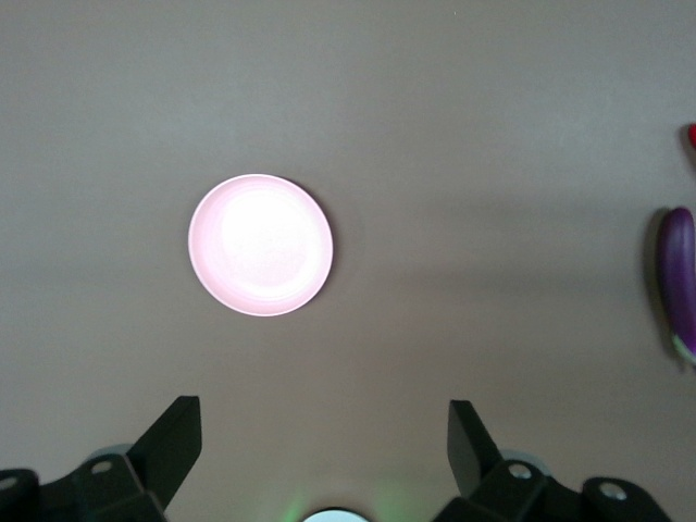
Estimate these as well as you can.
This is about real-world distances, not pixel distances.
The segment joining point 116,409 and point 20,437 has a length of 18.1 centimeters.
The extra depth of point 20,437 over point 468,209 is 12.1 centimeters.
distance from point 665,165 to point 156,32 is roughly 68.6 centimeters
